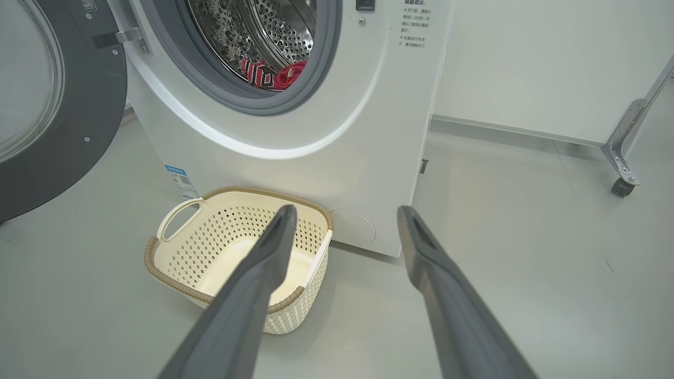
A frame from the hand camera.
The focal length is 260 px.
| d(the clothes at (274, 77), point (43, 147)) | 0.36m |
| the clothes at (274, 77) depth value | 0.47m |
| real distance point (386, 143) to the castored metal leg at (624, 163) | 0.86m |
